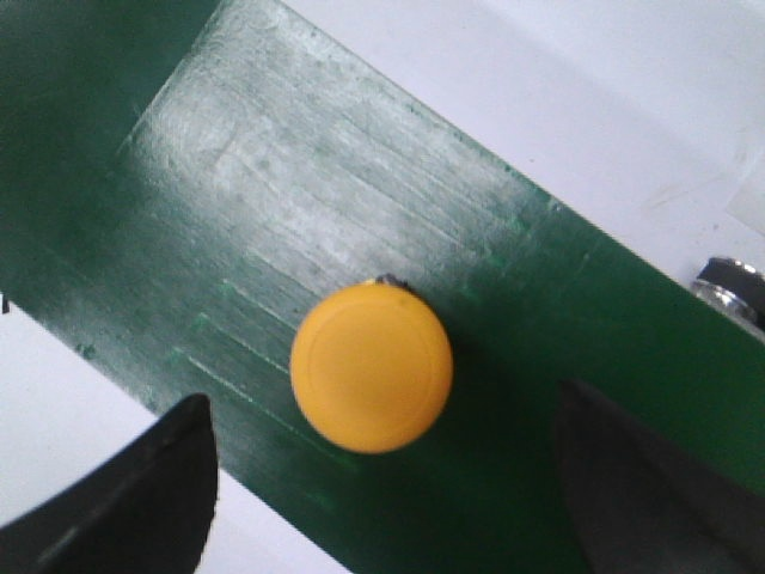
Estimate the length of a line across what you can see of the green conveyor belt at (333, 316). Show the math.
Physical size ≈ 13.9 cm
Edge pixels: (227, 467), (463, 135)
Size in the image = sqrt((463 - 227)^2 + (467 - 135)^2) = 407 px
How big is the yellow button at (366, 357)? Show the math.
Physical size ≈ 4.1 cm
Edge pixels: (335, 295), (408, 441)
Size in the image = sqrt((408 - 335)^2 + (441 - 295)^2) = 163 px
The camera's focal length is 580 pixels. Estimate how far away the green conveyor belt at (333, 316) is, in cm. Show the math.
Distance = focal length * physical size / size in the image = 580 * 13.9 / 407 = 19.8 cm
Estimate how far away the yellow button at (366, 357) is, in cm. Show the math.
Distance = focal length * physical size / size in the image = 580 * 4.1 / 163 = 14.6 cm
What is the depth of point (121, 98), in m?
0.208
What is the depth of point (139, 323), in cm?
20.5
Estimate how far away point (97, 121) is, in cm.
20.8
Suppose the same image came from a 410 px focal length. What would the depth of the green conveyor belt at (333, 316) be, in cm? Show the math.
Distance = focal length * physical size / size in the image = 410 * 13.9 / 407 = 14.0 cm
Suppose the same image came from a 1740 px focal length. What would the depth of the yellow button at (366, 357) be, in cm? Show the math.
Distance = focal length * physical size / size in the image = 1740 * 4.1 / 163 = 43.8 cm
